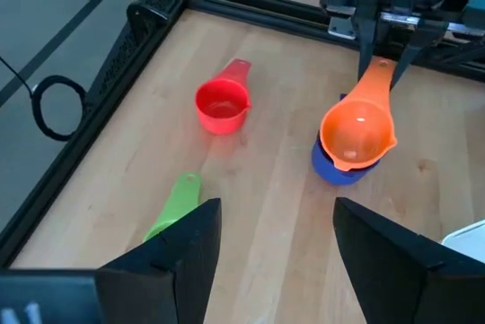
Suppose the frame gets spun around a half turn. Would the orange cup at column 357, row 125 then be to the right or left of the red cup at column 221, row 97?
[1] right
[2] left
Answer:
2
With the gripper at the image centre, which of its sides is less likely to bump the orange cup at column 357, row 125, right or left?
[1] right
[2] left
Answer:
2
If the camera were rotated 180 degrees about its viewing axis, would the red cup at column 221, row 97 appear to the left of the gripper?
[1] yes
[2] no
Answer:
2
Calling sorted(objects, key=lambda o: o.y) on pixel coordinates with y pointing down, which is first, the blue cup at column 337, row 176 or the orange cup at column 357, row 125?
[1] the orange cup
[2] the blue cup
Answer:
1
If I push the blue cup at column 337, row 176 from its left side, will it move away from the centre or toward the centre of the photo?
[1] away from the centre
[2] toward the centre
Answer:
1
